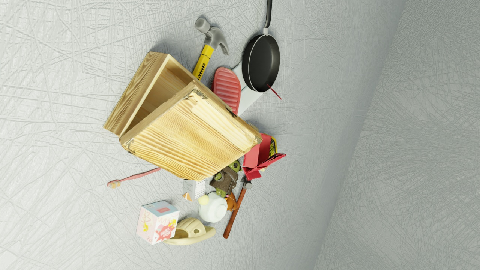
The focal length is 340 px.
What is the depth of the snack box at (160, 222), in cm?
105.6
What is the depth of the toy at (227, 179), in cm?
129.4
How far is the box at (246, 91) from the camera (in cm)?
124.7
